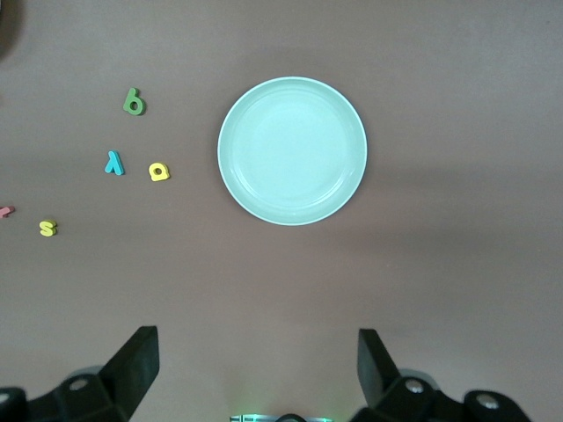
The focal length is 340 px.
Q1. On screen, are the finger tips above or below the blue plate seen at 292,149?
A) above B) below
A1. B)

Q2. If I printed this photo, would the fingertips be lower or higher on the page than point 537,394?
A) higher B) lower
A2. A)

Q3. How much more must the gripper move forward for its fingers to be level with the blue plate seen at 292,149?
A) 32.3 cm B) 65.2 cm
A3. A)

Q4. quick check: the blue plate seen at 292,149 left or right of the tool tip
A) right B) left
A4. A)

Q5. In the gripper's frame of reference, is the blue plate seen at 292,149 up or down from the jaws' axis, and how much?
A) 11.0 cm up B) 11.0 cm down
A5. A)

